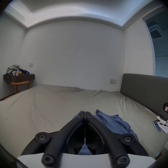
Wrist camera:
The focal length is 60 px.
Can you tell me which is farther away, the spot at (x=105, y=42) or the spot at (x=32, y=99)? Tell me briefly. Probably the spot at (x=105, y=42).
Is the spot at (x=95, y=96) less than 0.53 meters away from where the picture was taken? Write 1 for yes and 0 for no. 0
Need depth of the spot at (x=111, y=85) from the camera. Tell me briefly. Looks like 1.4 meters.
